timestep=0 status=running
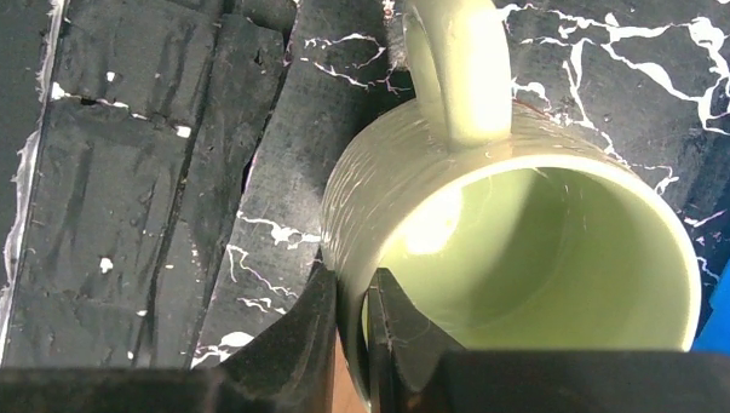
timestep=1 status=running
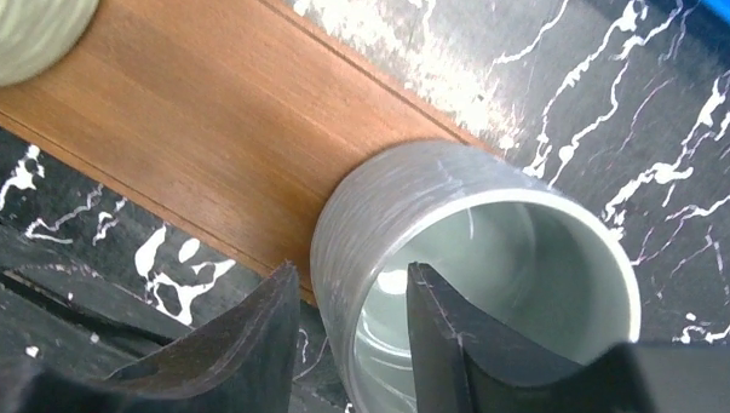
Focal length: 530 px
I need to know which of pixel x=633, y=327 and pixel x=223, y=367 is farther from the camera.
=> Pixel x=633, y=327, I'd say.
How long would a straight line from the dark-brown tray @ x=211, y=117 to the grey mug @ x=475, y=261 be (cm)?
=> approx 13.7cm
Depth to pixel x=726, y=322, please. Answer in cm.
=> Pixel x=726, y=322 sits about 29.9cm away.
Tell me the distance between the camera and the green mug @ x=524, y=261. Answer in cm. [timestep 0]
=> 19.6cm.
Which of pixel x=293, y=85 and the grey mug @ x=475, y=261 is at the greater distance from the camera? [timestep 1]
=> Looks like the grey mug @ x=475, y=261.
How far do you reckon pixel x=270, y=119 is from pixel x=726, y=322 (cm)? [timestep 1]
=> The distance is about 27.9cm.
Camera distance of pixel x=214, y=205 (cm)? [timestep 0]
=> Its depth is about 25.1cm.
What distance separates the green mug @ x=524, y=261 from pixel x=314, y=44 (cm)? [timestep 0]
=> 12.8cm or so.
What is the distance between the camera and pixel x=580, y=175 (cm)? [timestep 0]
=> 16.9cm from the camera.
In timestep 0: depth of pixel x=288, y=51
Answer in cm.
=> Pixel x=288, y=51 sits about 23.0cm away.
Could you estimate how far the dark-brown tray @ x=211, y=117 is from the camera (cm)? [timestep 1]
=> I'd say 21.1cm.
